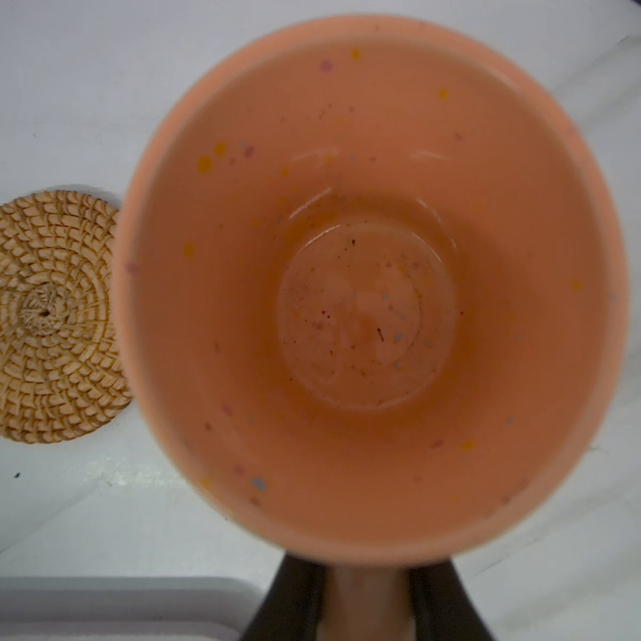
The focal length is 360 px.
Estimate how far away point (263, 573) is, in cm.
15.6
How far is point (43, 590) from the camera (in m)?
0.16
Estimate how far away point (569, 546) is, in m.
0.15
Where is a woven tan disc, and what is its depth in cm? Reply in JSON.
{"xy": [25, 341], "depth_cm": 16.2}
